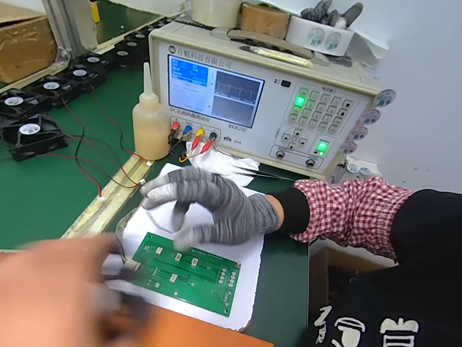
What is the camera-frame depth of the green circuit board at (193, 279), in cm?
29.3
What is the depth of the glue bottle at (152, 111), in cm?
40.5
